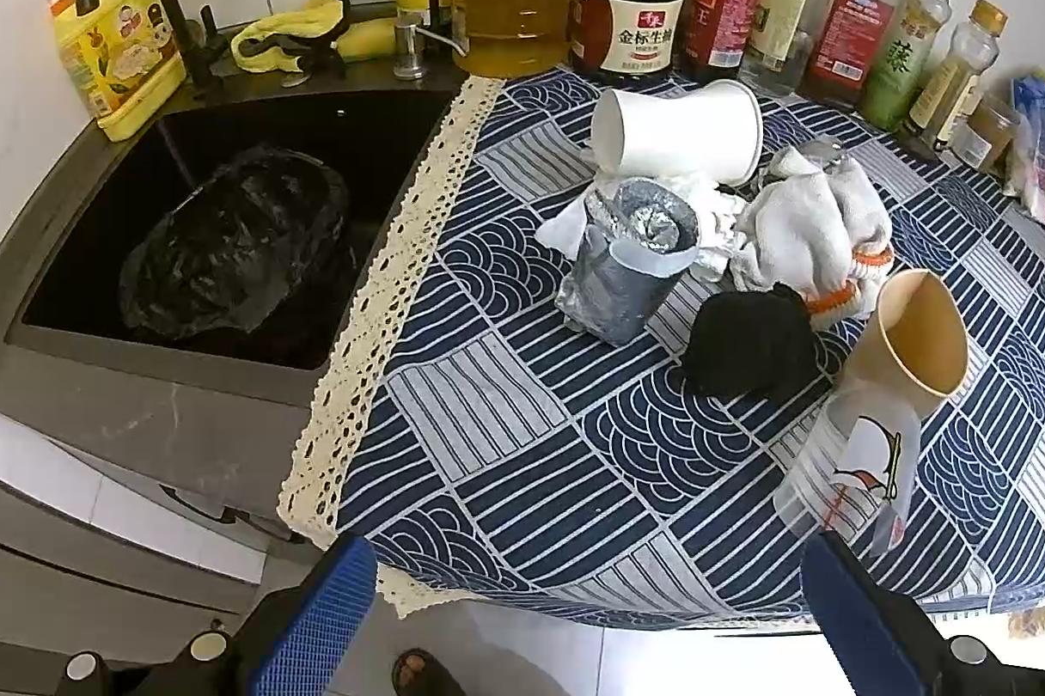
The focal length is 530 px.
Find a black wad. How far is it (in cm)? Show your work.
Pixel: (749, 341)
Opposite edges: (738, 291), (754, 392)
Size in pixels = √((754 - 738)² + (392 - 291)²) = 102 px
True size ≈ 5.5 cm
Depth = focal length · true size / size in pixels = 530 · 5.5 / 102 = 28.6 cm
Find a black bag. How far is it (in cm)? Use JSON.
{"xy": [238, 247], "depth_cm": 49.3}
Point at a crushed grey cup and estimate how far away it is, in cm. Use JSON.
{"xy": [633, 264], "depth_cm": 21.6}
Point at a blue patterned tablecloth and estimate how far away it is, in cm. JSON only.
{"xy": [556, 436], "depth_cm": 27.7}
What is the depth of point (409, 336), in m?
0.30
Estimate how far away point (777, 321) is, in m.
0.27
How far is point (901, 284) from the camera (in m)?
0.25
